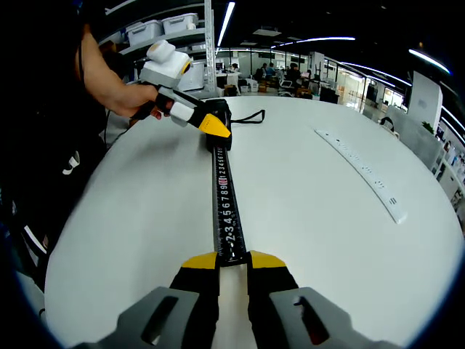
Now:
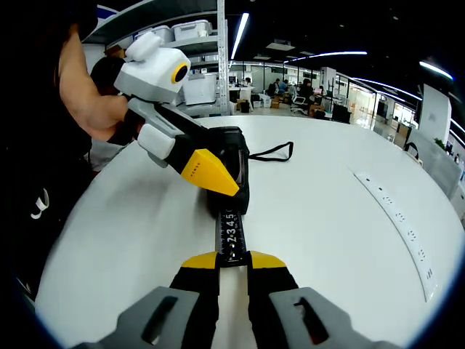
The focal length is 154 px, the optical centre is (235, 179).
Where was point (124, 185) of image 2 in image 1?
[140, 146]
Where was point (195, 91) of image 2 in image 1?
[185, 79]
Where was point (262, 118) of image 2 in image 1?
[245, 98]
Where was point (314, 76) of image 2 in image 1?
[302, 61]
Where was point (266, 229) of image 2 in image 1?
[242, 154]
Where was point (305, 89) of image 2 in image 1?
[292, 72]
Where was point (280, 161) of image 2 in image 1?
[257, 124]
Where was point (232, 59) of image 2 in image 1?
[219, 46]
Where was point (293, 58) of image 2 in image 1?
[281, 43]
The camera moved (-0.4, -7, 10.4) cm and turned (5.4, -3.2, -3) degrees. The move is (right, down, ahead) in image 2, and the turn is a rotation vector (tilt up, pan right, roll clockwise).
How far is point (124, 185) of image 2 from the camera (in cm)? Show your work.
Match in image 1: (140, 146)
Lens distortion: too large to triangulate
Estimated depth ≈ 22.3 cm
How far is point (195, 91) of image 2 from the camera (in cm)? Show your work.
Match in image 1: (185, 79)
Lens distortion: too large to triangulate
Estimated depth ≈ 110.0 cm
